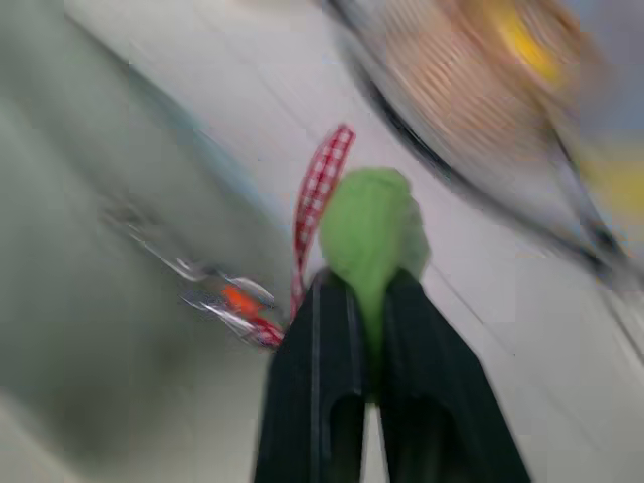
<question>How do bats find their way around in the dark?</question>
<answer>Many bats make high-pitched calls and listen for the echoes.</answer>
<question>Tell me which of the point at <382, 183> and the point at <411, 322> sits nearer to the lens.</question>
<answer>The point at <411, 322></answer>
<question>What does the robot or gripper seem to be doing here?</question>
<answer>Picking up or moving a soft item</answer>
<question>In this picture, how far from the camera is the green plush keychain at <373, 227>? Measure in millimeters.</question>
<answer>81 millimetres</answer>
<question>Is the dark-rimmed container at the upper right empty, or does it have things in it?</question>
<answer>It has things in it</answer>
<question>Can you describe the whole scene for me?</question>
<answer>A dark two-fingered gripper reaches in from the bottom of a blurry photo, with a soft green object at its tips and a red-and-white checked ribbon beside it. A shiny clip lies to the left near a grey-green area. On the pale surface at the upper right is a dark-rimmed container with brown and yellow things in or around it.</answer>
<question>If I'm looking through this camera, how far away is the point at <291, 335>? Measure in millimeters.</question>
<answer>68 millimetres</answer>
